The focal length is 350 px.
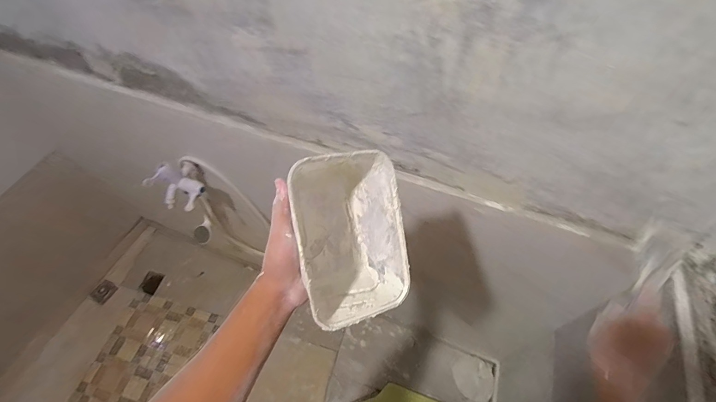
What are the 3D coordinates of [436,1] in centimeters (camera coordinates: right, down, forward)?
(8.9, -22.5, 39.5)

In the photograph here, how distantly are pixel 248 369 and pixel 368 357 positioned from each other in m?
1.16

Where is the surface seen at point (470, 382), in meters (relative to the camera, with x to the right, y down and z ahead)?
(0.433, 0.700, 1.354)

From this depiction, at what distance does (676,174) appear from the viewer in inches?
17.52

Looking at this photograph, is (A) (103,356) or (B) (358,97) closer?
(B) (358,97)

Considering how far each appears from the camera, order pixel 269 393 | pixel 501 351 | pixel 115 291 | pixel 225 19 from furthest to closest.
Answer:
pixel 115 291, pixel 269 393, pixel 501 351, pixel 225 19

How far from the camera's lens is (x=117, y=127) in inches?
52.43

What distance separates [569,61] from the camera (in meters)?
0.39

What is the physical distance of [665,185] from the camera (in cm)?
46.5

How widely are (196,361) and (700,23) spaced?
0.61m

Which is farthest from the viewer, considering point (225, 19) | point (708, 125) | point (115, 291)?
point (115, 291)

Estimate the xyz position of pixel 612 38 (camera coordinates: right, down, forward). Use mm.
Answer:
(258, -165, 356)

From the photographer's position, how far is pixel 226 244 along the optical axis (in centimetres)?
128.5

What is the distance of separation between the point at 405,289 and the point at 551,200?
32.7 centimetres

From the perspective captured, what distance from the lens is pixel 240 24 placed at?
53.6 centimetres

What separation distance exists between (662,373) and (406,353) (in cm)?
109.0

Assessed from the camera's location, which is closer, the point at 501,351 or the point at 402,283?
the point at 402,283

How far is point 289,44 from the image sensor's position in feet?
1.74

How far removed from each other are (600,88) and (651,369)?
0.37 metres

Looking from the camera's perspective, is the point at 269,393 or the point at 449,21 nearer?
the point at 449,21

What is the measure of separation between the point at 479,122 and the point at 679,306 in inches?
15.92

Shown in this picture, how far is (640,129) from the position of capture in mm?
423

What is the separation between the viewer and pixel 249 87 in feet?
2.19
